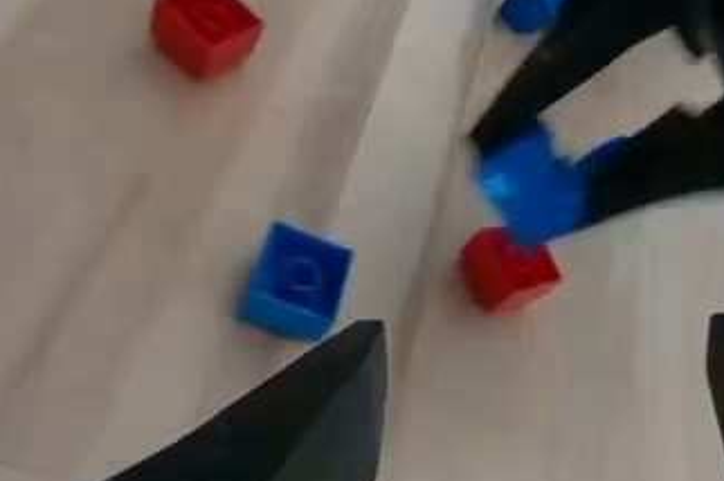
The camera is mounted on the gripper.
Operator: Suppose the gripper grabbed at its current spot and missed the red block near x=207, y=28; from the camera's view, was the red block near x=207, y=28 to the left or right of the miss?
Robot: left
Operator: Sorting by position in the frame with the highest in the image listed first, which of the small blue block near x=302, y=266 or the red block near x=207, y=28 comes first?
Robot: the red block
